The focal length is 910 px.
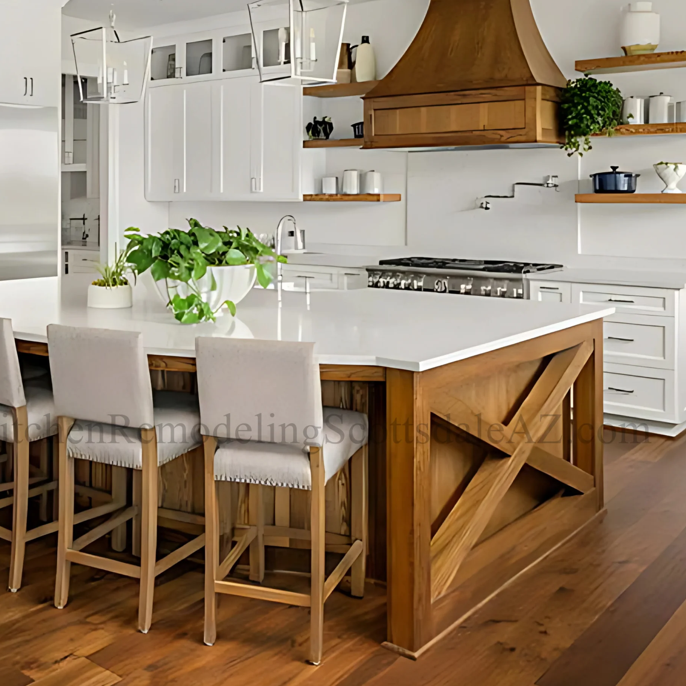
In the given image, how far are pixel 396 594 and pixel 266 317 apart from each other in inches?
45.3

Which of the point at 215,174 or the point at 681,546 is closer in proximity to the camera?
the point at 681,546

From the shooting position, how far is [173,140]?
7.56 m

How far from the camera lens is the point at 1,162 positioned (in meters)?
6.01

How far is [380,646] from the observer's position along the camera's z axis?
2.64m

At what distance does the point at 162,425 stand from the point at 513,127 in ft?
10.8

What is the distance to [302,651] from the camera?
103 inches

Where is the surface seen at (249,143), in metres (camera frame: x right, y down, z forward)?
(-0.72, -1.54, 7.06)

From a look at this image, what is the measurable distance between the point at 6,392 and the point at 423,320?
4.70 feet

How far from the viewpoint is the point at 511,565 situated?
313 cm

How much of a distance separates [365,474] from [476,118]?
312 cm

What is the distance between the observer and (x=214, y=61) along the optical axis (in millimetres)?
7190

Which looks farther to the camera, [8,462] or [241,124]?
[241,124]

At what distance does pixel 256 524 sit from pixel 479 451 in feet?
2.68

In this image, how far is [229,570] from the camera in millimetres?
2843

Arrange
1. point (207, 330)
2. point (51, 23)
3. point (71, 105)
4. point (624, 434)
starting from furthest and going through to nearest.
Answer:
point (71, 105), point (51, 23), point (624, 434), point (207, 330)

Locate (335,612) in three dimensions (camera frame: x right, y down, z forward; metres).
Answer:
(-0.02, 0.84, 2.86)

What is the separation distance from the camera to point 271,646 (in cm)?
263

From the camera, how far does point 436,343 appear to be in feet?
8.96

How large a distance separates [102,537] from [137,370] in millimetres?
929

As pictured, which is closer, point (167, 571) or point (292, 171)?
point (167, 571)

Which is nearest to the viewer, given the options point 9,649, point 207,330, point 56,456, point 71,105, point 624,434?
point 9,649

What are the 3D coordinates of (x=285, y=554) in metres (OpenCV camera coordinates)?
(-0.21, 0.76, 3.28)
